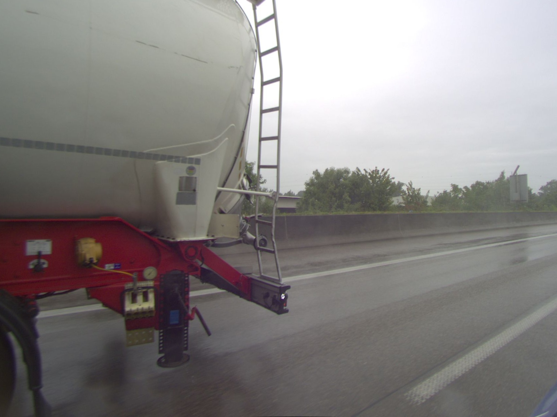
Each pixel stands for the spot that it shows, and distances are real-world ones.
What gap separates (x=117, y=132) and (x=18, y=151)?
0.54 metres

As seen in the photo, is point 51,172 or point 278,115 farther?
point 278,115

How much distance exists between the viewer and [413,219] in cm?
1678

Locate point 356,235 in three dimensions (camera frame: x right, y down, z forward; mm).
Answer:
(3215, 1051, 14068)

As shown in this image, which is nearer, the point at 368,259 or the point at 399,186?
the point at 368,259

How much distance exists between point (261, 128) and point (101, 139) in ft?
4.22

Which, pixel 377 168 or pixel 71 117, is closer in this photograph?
pixel 71 117

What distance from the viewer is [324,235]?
42.9ft

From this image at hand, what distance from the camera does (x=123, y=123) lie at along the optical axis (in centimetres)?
240

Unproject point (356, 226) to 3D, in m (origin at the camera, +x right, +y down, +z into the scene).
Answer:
(3.24, 0.72, 14.21)

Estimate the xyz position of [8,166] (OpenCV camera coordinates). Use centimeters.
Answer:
(-156, -24, 208)

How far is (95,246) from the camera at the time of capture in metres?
2.63

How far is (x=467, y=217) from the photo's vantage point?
66.7 ft

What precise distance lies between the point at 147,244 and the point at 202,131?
3.24 feet

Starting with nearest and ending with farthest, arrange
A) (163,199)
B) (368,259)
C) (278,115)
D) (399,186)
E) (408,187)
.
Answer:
(163,199), (278,115), (368,259), (399,186), (408,187)

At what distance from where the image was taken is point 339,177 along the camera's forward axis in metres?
28.0

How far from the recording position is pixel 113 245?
2.72 metres

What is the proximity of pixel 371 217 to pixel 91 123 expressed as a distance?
13.6 m

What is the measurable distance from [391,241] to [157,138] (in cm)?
1270

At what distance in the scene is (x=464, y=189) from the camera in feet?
154

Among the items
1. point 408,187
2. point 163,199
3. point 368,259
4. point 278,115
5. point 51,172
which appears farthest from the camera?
point 408,187

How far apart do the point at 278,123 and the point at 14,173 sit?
6.73 ft

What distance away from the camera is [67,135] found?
226 cm
